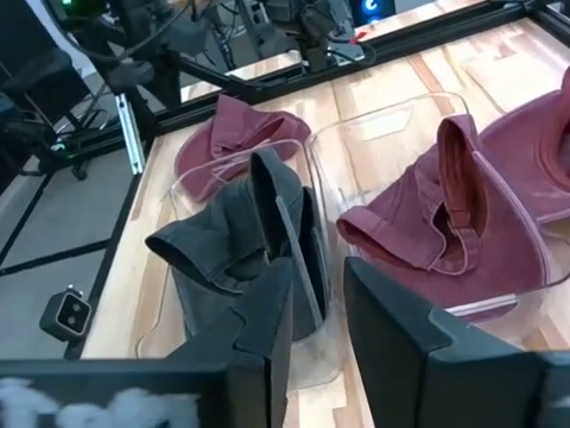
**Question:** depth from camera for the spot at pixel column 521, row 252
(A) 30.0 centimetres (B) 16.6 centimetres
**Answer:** (A) 30.0 centimetres

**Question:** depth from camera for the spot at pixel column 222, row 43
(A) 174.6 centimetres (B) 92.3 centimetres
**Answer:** (A) 174.6 centimetres

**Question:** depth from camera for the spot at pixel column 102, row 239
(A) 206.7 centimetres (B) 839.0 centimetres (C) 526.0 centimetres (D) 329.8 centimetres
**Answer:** (A) 206.7 centimetres

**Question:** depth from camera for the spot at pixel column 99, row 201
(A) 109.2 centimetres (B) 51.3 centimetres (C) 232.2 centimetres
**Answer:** (C) 232.2 centimetres

